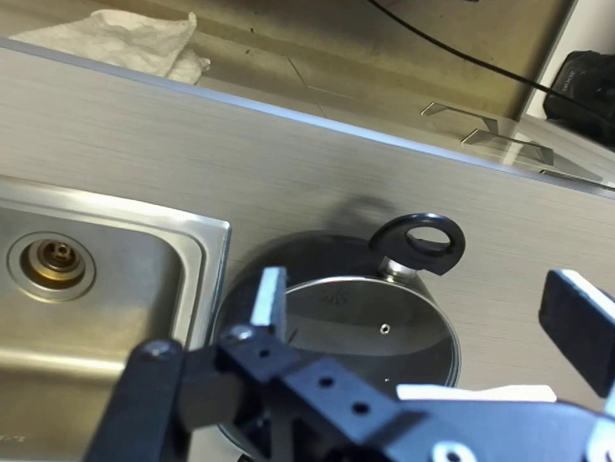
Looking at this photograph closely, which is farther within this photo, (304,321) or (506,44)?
(506,44)

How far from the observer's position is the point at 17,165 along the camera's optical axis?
45.0 centimetres

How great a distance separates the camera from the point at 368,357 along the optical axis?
45.0cm

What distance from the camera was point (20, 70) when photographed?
41.2cm

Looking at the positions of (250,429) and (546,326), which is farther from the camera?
(546,326)

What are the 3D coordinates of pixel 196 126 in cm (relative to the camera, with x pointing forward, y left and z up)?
(44.5, 10.3, 9.8)

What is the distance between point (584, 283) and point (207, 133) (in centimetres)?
37.2

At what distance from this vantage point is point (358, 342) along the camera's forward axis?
1.456 feet

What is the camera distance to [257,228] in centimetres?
50.1

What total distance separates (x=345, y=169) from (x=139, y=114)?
202 mm

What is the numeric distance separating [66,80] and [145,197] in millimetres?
123

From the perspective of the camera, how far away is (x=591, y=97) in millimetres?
1123

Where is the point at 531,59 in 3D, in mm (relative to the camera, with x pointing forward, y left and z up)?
(1327, -641, 489)

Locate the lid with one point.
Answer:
[387,350]

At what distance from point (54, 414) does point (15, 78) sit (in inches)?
21.92

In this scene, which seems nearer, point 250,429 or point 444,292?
point 250,429

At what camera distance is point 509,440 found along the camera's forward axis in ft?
0.275

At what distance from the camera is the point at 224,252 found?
514 millimetres
